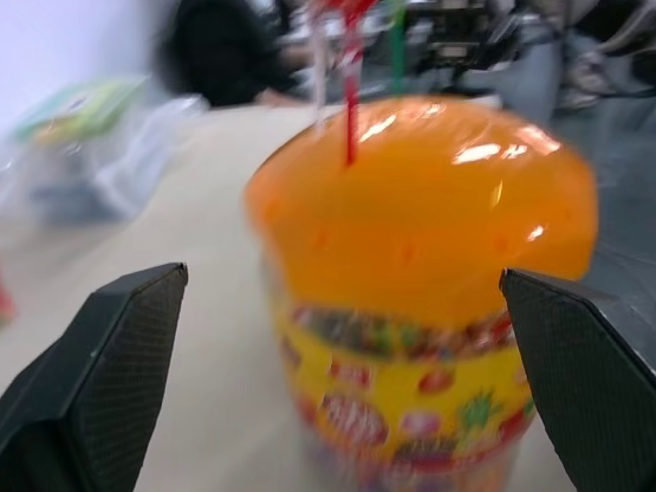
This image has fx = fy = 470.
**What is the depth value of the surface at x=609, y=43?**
410 millimeters.

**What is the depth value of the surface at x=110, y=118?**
540 millimeters.

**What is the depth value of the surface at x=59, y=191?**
552 millimeters.

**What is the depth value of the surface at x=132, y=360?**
71 millimeters.

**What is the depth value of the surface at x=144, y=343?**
76 millimeters.

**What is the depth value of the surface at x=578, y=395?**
74 millimeters.

